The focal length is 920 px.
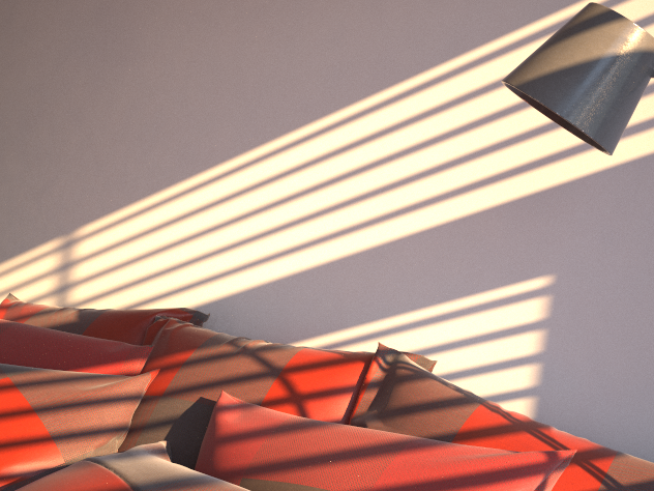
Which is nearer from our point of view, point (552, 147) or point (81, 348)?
point (552, 147)

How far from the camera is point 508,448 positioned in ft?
5.37

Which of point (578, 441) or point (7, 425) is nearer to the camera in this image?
point (578, 441)

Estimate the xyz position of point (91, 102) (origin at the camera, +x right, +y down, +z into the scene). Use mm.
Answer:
(-734, -447, 2840)

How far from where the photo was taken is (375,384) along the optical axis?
1.89m

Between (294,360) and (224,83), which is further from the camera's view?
(224,83)

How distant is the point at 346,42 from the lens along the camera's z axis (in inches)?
90.4

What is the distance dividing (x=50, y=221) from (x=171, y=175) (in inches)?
22.0

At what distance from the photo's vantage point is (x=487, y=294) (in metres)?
2.02

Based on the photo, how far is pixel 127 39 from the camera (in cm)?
276

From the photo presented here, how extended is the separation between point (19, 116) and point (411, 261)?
5.28ft

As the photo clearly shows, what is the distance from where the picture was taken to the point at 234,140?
97.7 inches

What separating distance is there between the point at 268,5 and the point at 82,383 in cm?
112

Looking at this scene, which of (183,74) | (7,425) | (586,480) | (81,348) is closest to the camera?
(586,480)

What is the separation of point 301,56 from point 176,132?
1.52 feet

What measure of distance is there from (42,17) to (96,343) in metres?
1.37

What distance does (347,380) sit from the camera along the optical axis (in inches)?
75.4

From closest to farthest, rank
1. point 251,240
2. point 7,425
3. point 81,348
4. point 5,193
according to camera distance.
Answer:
point 7,425, point 81,348, point 251,240, point 5,193

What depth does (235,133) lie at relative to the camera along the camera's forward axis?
2.48 m

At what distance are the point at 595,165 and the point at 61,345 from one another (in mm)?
1259

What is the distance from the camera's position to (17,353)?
214cm

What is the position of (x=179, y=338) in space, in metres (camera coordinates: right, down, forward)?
(-0.35, 0.22, 2.17)

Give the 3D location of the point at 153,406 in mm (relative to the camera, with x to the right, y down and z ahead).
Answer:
(-386, 358, 2002)
